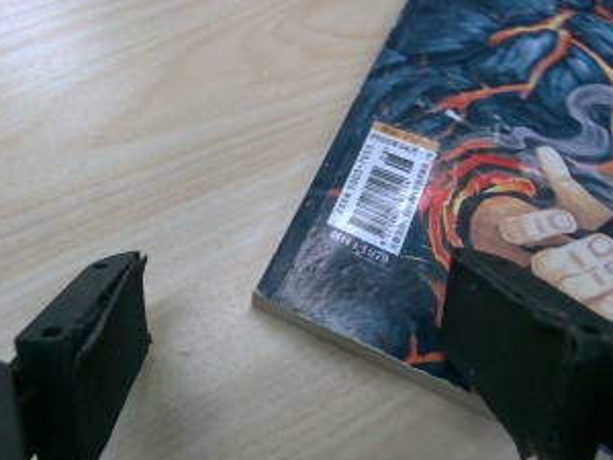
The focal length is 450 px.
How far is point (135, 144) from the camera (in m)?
0.13
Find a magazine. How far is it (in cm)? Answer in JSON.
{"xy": [509, 152], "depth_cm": 11.5}
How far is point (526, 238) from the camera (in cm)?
10.1
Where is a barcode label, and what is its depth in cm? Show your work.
Position in the image: (372, 215)
Edges: (351, 173), (417, 200)
Size in the image = sqrt((417 - 351)**2 + (200 - 173)**2) = 71 px
Actual size ~ 1.7 cm
Depth = focal length * actual size / size in the image = 450 * 1.7 / 71 = 10.8 cm
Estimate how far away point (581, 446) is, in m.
0.07
